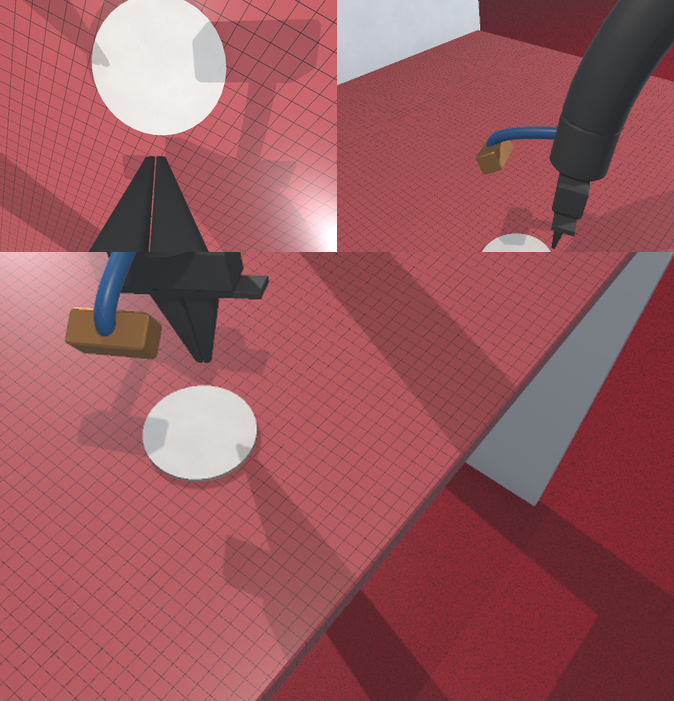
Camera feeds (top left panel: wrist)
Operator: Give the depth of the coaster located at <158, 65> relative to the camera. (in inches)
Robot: 5.1
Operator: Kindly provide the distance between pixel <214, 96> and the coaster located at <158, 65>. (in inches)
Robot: 1.8
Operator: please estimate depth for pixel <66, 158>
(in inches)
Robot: 7.3
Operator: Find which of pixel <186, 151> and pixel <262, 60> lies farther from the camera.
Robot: pixel <186, 151>
